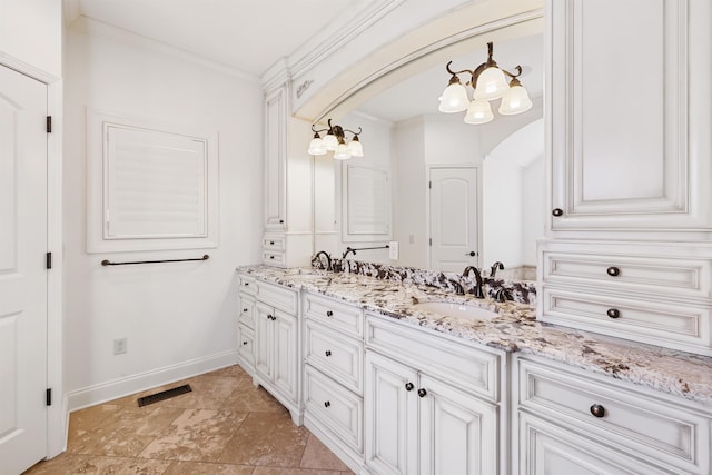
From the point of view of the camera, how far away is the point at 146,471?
5.40ft

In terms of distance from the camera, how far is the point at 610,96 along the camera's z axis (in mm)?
1003

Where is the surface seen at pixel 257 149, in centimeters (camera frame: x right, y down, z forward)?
(-94, -84, 306)

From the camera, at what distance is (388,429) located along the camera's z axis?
142cm

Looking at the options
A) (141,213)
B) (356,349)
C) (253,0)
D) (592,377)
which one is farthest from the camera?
(141,213)

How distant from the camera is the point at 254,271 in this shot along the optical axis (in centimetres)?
264

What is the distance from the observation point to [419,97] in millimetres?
2189

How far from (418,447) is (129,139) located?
2739 mm

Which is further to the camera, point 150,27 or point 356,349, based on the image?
point 150,27

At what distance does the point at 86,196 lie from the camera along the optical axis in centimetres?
222

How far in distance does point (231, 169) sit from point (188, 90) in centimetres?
71

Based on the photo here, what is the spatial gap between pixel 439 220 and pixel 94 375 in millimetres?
2643

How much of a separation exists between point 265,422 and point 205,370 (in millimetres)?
1020

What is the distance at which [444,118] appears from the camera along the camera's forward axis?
1.96 m

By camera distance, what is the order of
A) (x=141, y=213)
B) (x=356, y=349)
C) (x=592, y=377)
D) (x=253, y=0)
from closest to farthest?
(x=592, y=377), (x=356, y=349), (x=253, y=0), (x=141, y=213)

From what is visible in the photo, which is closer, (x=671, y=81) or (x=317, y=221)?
(x=671, y=81)

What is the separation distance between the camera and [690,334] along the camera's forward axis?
871 mm

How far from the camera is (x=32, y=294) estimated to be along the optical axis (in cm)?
165

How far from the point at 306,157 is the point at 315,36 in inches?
36.7

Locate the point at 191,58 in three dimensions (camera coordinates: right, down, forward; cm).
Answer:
(-138, -150, 268)

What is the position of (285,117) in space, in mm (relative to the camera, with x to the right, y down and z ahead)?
(-614, -1044, 2775)

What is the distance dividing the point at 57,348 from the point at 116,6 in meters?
2.17

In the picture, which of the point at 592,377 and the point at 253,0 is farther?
the point at 253,0
